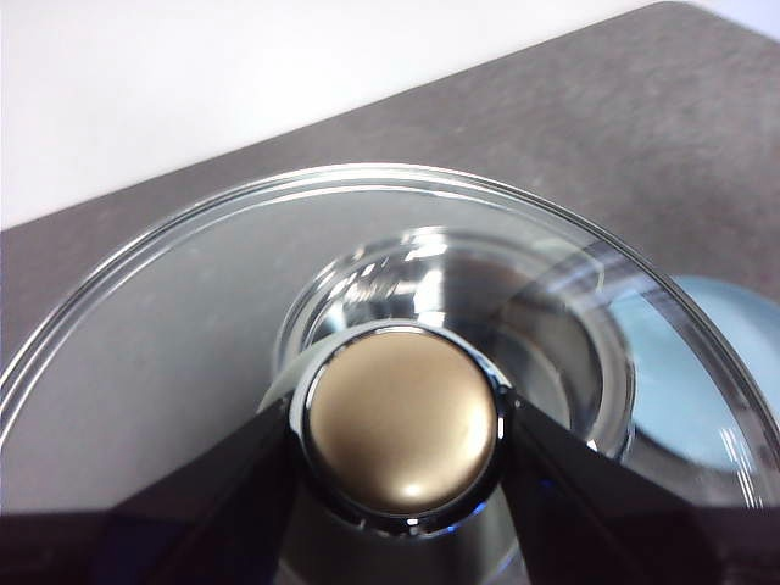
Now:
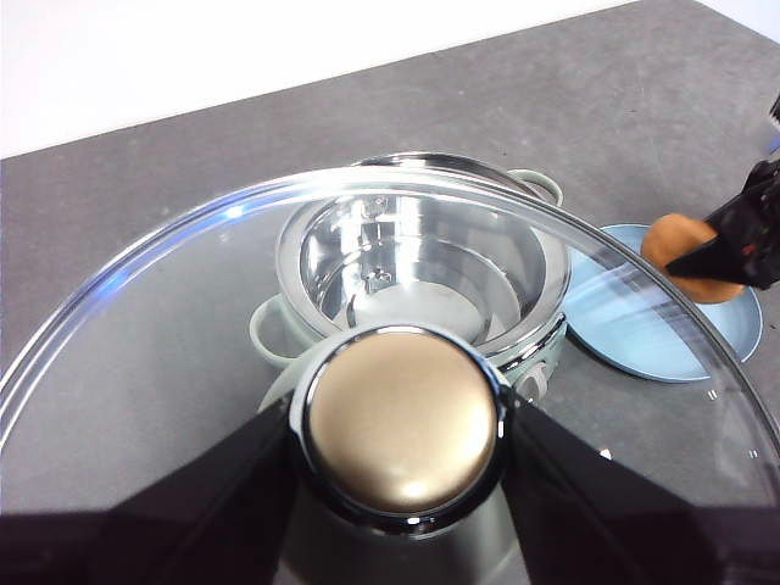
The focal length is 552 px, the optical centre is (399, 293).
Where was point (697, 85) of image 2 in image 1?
[715, 102]
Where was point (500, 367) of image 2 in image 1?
hidden
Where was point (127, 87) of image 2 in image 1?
[91, 156]
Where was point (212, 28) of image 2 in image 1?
[182, 84]
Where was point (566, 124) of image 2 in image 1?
[579, 158]
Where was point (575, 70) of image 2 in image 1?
[581, 93]
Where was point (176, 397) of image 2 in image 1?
hidden
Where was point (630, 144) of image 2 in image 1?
[653, 176]
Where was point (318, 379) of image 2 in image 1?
moved
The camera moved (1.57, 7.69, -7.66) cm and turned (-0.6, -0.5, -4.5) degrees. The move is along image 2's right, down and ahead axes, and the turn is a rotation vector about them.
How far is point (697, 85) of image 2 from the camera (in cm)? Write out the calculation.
Same point in image 1: (715, 102)
Lens distortion: small
Corrected for the turn = (715, 102) rotated by (0.6, 0.5, 4.5) degrees = (737, 120)
Shift in x = 737 - 697 = 40 px
Pixels from centre = 737 - 399 = 338 px
Depth = (focal length · move right - pixels from centre · move ahead) / shift = (552 · 1.57 - 338 · (-7.66)) / 40 = (866.64 - (-2589.08)) / 40 = 3455.72 / 40 = 86.4 cm
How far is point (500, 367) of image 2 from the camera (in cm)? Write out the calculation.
Same point in image 1: hidden, so can't triangulate
Depth ≈ 39.7 cm
